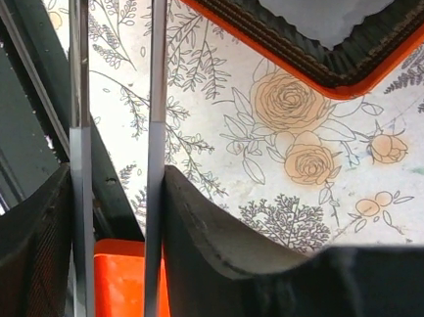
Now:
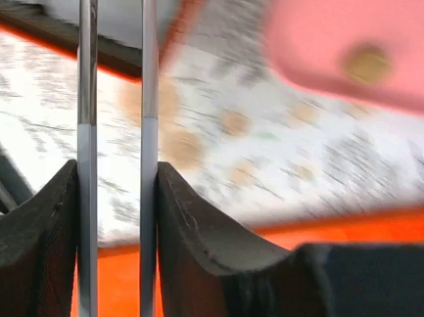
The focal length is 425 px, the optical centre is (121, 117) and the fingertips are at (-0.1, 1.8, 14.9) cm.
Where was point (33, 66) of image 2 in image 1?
[157, 28]
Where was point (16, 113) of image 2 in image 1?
[117, 78]
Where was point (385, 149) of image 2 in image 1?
out of view
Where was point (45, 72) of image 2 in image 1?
[170, 39]
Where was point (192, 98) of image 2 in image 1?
[349, 110]
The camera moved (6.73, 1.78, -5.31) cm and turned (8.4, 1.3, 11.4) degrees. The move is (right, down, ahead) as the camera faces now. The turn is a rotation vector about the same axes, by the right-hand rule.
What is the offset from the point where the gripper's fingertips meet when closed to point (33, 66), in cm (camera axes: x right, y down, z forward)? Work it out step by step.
Same point in image 1: (157, 28)
Lens distortion: small
Without the rotation = (157, 28) rotated by (-8.4, -1.3, -11.4) degrees = (135, 87)
Shift in x = 135 - 33 = 102 px
Pixels from centre = 135 - 121 = 14 px
Depth = (focal length · move right - pixels from centre · move ahead) / shift = (425 · 6.73 - 14 · (-5.31)) / 102 = (2860.25 - (-74.34)) / 102 = 2934.59 / 102 = 28.8 cm
Right of the camera = (x - centre x) · depth / focal length = (33 - 121) · 28.8 / 425 = -6.0 cm
Down from the camera = (y - centre y) · depth / focal length = (66 - 117) · 28.8 / 425 = -3.5 cm
Offset = (right, down, depth) - fingertips = (-6.0, -3.5, 28.8) - (-0.1, 1.8, 14.9) = (-5.9, -5.3, 13.9) cm
Would the fingertips close on that exact spot? no
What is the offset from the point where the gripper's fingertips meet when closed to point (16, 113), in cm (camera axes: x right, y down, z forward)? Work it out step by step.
Same point in image 1: (117, 78)
Lens distortion: small
Without the rotation = (117, 78) rotated by (-8.4, -1.3, -11.4) degrees = (106, 143)
Shift in x = 106 - 16 = 90 px
Pixels from centre = 106 - 121 = -15 px
Depth = (focal length · move right - pixels from centre · move ahead) / shift = (425 · 6.73 - (-15) · (-5.31)) / 90 = (2860.25 - 79.65) / 90 = 2780.6 / 90 = 30.9 cm
Right of the camera = (x - centre x) · depth / focal length = (16 - 121) · 30.9 / 425 = -7.6 cm
Down from the camera = (y - centre y) · depth / focal length = (113 - 117) · 30.9 / 425 = -0.3 cm
Offset = (right, down, depth) - fingertips = (-7.6, -0.3, 30.9) - (-0.1, 1.8, 14.9) = (-7.5, -2.1, 16.0) cm
Would the fingertips close on that exact spot? no
